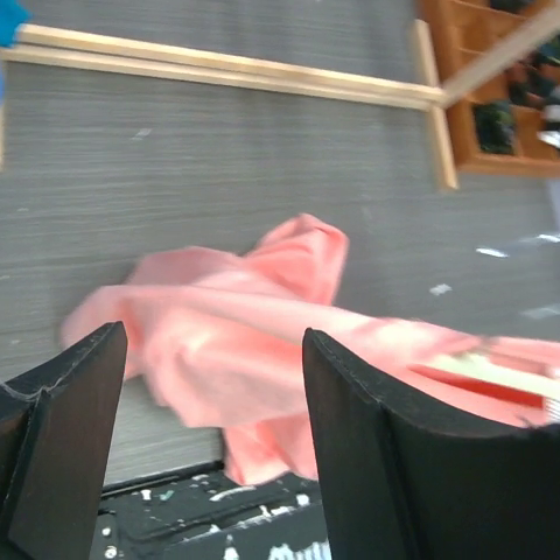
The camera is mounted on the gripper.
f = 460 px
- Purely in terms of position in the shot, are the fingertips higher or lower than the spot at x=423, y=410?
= Higher
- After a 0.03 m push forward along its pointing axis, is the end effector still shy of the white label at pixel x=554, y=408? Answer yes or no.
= No
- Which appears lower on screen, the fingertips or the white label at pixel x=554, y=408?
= The white label at pixel x=554, y=408
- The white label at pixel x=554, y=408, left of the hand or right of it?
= right
